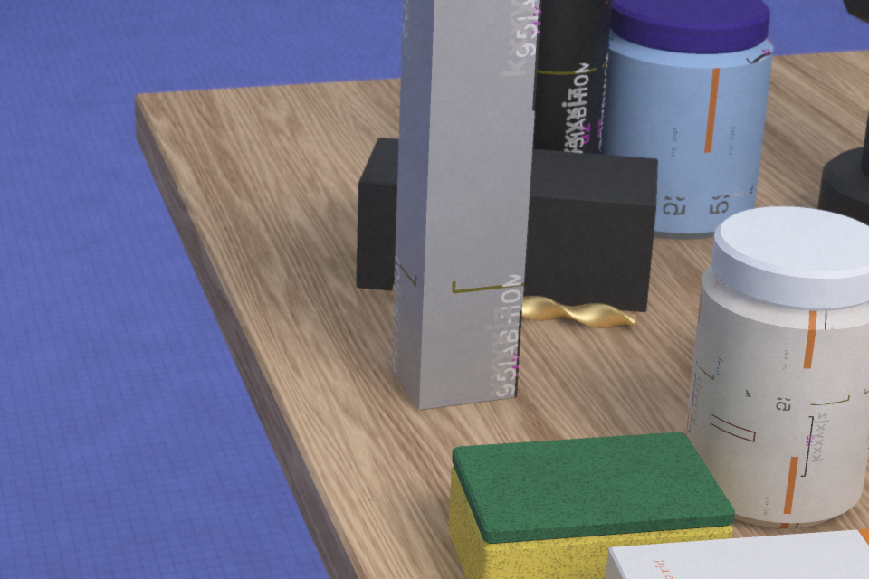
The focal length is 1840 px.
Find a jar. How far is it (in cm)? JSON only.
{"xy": [690, 104], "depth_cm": 87.4}
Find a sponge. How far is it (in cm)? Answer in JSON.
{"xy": [578, 503], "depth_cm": 61.1}
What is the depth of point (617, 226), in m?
0.815
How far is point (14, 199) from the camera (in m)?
2.729
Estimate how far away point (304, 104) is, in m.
1.074
